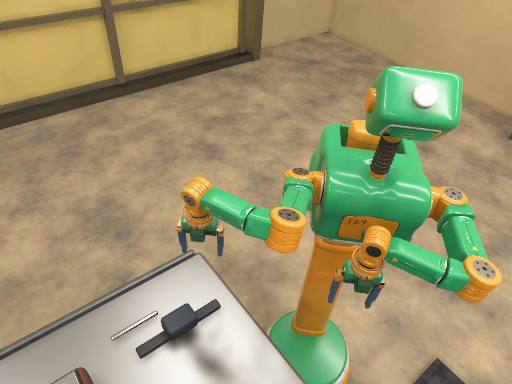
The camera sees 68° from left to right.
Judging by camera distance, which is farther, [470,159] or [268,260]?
[470,159]

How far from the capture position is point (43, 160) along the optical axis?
2.729 meters

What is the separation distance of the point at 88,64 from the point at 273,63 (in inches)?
74.85

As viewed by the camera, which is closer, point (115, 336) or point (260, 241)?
point (115, 336)

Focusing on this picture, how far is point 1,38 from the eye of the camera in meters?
2.701

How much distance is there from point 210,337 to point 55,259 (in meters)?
1.460

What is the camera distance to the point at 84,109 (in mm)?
3241

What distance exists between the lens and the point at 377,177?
0.889 meters

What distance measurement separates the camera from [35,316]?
6.166ft

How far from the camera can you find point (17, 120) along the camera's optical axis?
2.996m

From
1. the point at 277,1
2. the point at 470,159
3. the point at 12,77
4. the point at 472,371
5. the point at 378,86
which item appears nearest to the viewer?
the point at 378,86

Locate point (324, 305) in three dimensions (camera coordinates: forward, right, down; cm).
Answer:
(152.0, 27.6, 45.7)

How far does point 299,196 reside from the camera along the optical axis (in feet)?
2.692

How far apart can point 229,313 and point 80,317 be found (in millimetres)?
427

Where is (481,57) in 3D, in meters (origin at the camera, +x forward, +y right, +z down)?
(3.617, 2.161, -1.289)

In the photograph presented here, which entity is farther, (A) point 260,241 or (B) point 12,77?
(B) point 12,77

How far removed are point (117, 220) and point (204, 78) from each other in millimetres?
1971

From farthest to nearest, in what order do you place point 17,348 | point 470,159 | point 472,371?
point 470,159
point 472,371
point 17,348

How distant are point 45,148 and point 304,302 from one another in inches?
91.71

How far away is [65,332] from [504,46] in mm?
4048

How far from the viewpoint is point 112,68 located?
3.334 metres

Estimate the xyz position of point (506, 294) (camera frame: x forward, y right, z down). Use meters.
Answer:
(2.163, 1.436, 0.588)

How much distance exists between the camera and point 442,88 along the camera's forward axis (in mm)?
672
